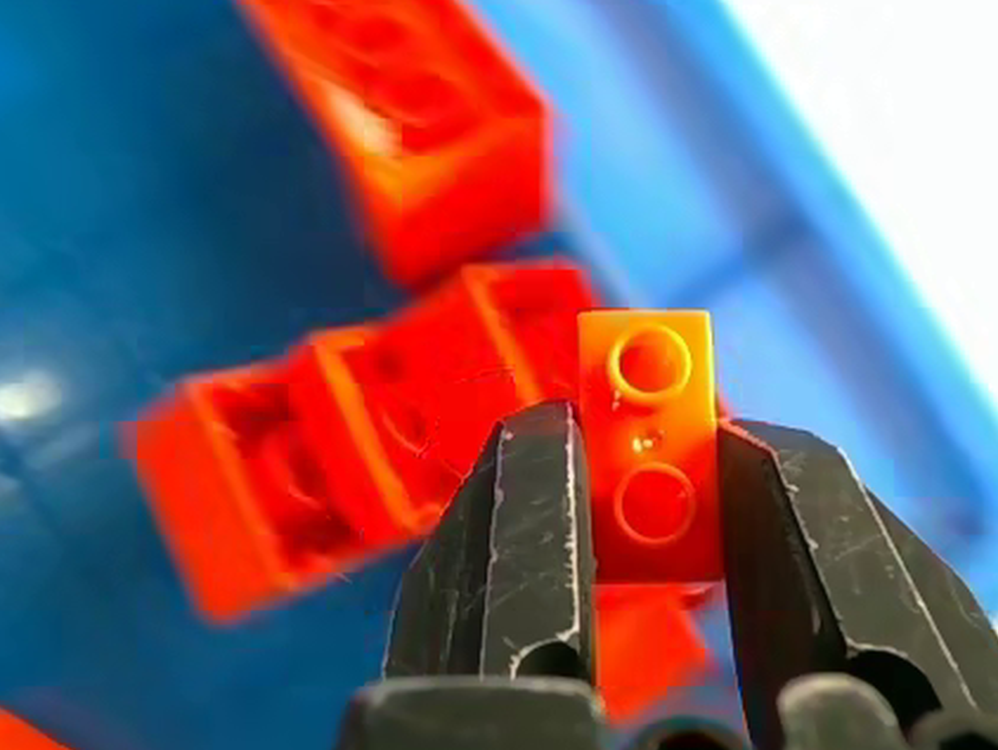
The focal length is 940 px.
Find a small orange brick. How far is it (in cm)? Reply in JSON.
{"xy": [651, 445], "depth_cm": 10.7}
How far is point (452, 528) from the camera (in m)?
0.08
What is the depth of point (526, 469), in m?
0.09
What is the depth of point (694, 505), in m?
0.11
